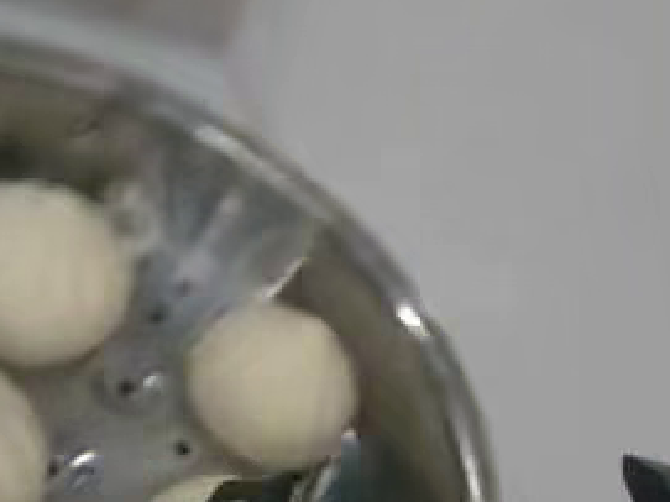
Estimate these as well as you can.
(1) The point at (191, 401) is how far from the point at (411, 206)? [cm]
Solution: 35.3
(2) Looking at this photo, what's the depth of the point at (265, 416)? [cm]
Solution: 34.2
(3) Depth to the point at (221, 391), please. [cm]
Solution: 34.4
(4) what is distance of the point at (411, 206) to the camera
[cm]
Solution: 66.3
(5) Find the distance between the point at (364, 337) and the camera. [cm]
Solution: 38.0
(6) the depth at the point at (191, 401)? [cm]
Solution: 34.8
